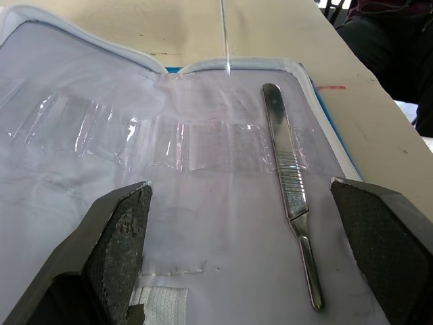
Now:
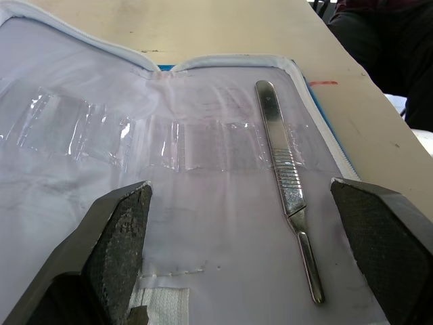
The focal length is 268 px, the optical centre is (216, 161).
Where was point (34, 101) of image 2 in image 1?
[44, 101]
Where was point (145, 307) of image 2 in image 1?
[142, 305]
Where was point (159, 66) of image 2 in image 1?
[167, 68]
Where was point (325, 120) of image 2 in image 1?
[331, 124]
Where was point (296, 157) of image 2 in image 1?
[301, 161]
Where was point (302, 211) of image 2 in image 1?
[305, 215]
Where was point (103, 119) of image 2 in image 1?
[109, 119]
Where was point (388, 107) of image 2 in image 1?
[398, 114]
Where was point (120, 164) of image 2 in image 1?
[124, 163]
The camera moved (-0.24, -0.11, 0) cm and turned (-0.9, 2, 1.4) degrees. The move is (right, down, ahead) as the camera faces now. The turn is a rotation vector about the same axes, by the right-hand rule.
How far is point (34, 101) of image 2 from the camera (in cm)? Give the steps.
Match in image 1: (44, 101)
Lens distortion: small
Without the rotation = (44, 101) rotated by (0.9, -2, -1.4) degrees = (28, 100)
Disparity in x = 28 - 34 = -6 px, too small to triangulate
Depth: about 11.3 cm
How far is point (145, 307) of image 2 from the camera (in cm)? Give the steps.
Match in image 1: (142, 305)
Lens distortion: small
Without the rotation = (142, 305) rotated by (0.9, -2, -1.4) degrees = (136, 303)
Disparity in x = 136 - 145 = -9 px, too small to triangulate
Depth: about 7.5 cm
